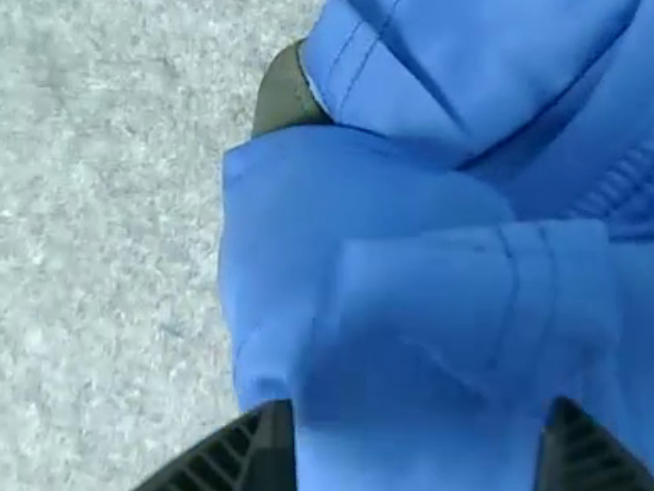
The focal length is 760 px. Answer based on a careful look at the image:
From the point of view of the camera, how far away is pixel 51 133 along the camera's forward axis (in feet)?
0.892

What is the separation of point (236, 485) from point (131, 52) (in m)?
0.190

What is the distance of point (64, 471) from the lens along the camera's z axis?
292 millimetres

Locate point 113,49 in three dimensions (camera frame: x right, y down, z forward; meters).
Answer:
(-0.072, -0.066, 0.262)

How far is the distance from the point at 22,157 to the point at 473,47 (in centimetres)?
16.9

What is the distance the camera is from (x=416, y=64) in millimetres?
195

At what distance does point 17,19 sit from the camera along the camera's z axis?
267 millimetres

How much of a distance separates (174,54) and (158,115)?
0.068ft

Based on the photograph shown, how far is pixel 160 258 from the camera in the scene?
271 millimetres

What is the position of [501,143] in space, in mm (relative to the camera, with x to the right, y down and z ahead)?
(44, -25, 194)

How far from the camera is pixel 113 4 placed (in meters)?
0.260

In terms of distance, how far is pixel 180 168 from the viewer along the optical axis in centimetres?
26.3

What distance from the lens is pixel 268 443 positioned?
11.7 centimetres

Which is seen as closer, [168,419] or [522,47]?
[522,47]

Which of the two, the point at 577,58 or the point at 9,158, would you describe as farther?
the point at 9,158

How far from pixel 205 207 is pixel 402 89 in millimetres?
96
